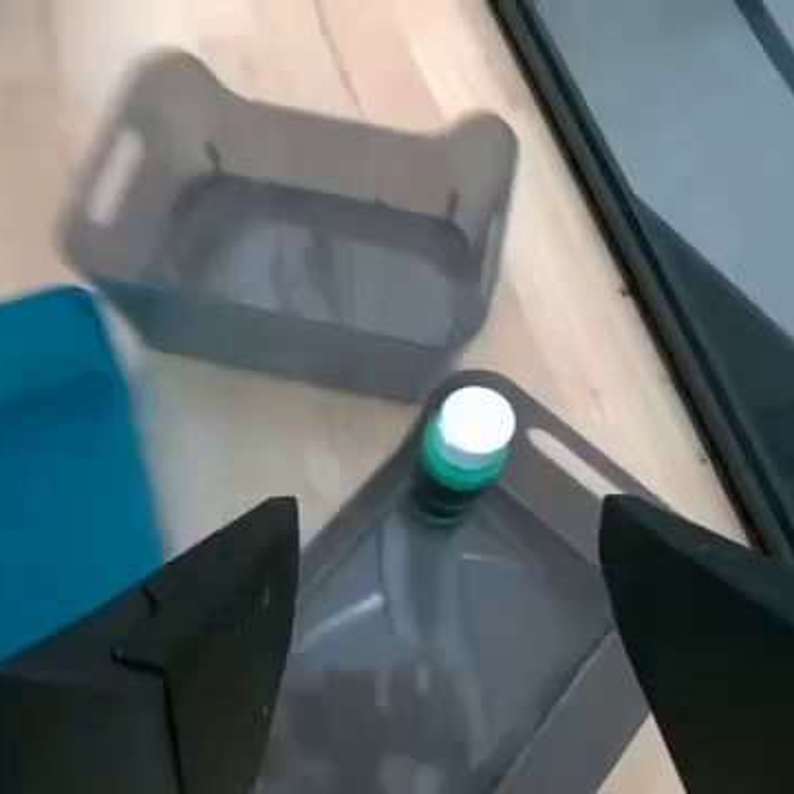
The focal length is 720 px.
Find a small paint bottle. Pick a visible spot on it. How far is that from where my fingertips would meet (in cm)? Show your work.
Where the fingertips would meet: pixel (447, 518), depth ≈ 10.9 cm
Small paint bottle: pixel (470, 431), depth ≈ 26.7 cm
Ahead = object depth − fingertip depth = 26.7 − 10.9 = 15.8 cm
Right of the fingertips ≈ 2.4 cm
Down from the fingertips ≈ -0.6 cm
Total distance = √(ahead² + right² + down²) = √(15.8² + 2.4² + (-0.6)²) = 16.0 cm
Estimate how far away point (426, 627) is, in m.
0.337
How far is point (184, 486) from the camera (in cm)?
36.0
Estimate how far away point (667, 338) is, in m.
0.391
